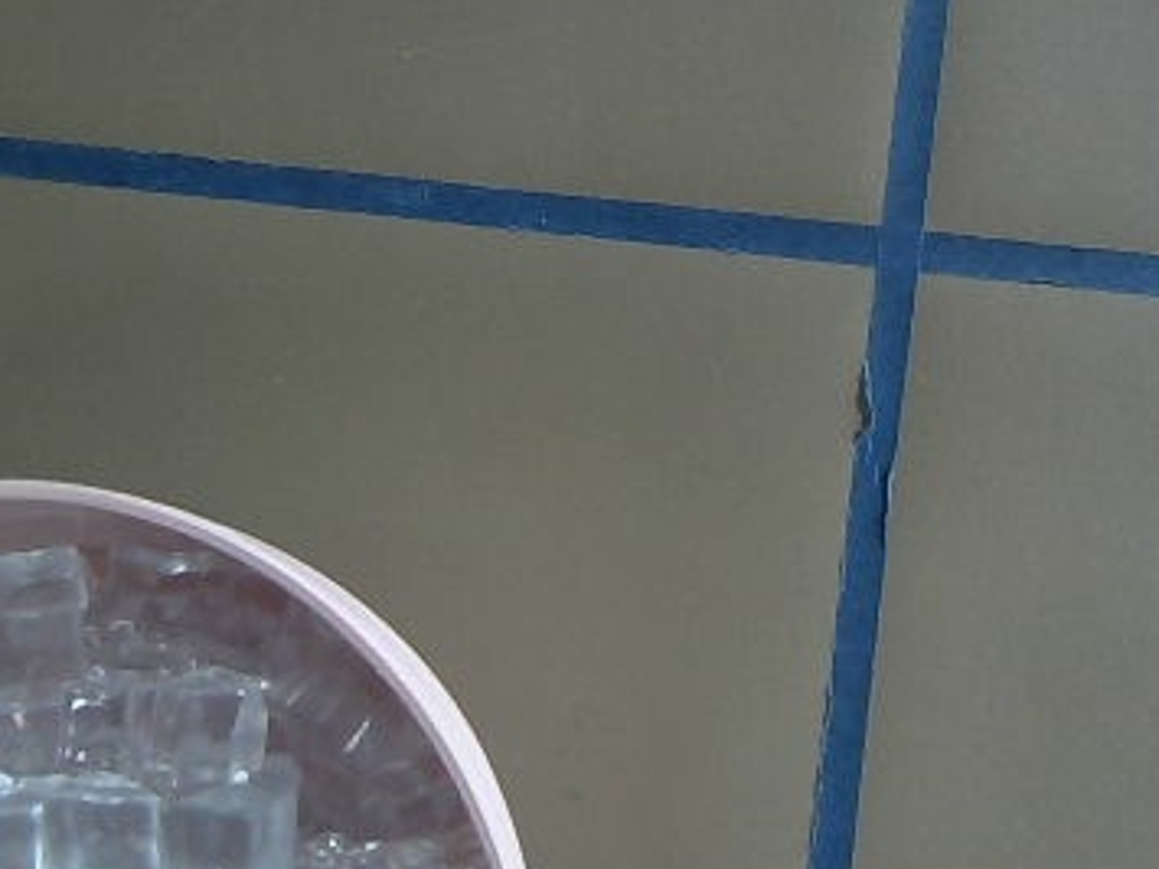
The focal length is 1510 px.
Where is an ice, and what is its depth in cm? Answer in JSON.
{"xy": [24, 592], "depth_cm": 32.7}
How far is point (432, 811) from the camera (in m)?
0.317
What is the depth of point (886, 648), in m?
0.364
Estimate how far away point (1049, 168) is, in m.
0.367
